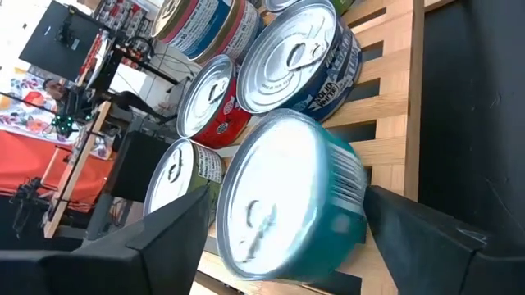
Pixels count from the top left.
[request] If the end effector wanted to touch the can at pixel (x=301, y=65), how should it shift along each of its own axes?
A. right by 11mm / down by 49mm / forward by 66mm
B. right by 11mm / up by 49mm / forward by 66mm
[reply] B.
[request] Determine whether the pull-tab lid at pixel (x=201, y=102) is positioned to the right of the gripper in the frame.
A. Yes
B. No
[reply] B.
[request] Relative to the gripper, where exactly is the tin at pixel (x=292, y=224): left/right, above/below, ahead/behind?
[reply] right by 1mm / down by 10mm / back by 5mm
[request] How far does the TCP still need to travel forward to reach the level of the pull-tab lid at pixel (x=201, y=102)?
A. 104mm
B. 69mm
C. 155mm
[reply] C.
